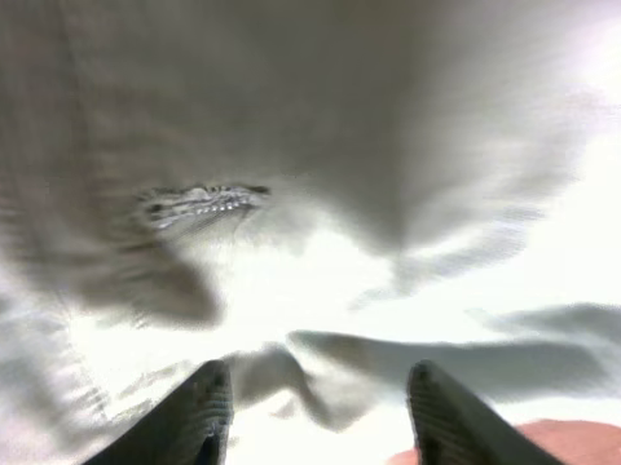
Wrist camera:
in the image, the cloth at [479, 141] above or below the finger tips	Above.
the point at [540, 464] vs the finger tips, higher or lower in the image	Lower.
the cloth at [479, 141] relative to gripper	Right by 4.8 centimeters / up by 4.2 centimeters / forward by 5.2 centimeters.
